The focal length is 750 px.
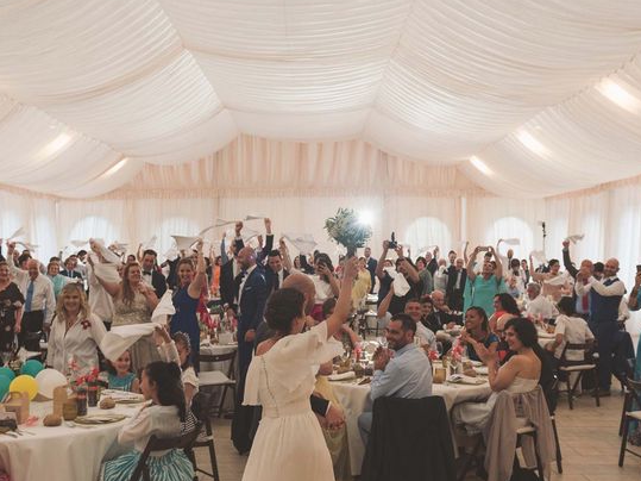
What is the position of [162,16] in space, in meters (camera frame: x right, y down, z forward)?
(-1.98, -2.81, 9.40)

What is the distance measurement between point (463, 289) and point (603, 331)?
4.13 metres

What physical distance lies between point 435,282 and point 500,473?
976cm

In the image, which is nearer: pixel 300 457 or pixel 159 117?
pixel 300 457

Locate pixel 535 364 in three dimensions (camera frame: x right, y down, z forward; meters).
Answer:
(1.50, 0.86, 5.25)

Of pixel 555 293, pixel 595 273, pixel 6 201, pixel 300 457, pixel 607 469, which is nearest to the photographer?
pixel 300 457

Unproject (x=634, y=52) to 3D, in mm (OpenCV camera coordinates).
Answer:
(3431, -2047, 8239)

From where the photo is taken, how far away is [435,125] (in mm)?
14580

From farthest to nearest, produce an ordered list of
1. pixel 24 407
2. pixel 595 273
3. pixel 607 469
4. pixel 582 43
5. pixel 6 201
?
pixel 6 201, pixel 595 273, pixel 582 43, pixel 607 469, pixel 24 407

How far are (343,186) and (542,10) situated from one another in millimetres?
13437

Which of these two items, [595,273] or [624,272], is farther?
[624,272]

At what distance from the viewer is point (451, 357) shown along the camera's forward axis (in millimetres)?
6143

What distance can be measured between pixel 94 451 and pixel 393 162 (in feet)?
55.7

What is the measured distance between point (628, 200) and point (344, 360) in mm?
10547

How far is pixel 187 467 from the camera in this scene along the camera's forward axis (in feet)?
13.9

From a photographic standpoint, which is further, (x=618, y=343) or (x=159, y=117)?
(x=159, y=117)

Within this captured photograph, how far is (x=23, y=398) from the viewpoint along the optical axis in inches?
166

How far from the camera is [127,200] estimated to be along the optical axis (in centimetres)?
2092

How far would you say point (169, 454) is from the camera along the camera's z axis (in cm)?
417

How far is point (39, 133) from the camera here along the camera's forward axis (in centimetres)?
1276

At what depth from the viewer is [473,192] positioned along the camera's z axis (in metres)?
20.4

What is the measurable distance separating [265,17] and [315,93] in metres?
5.05

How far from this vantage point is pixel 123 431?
4.04m
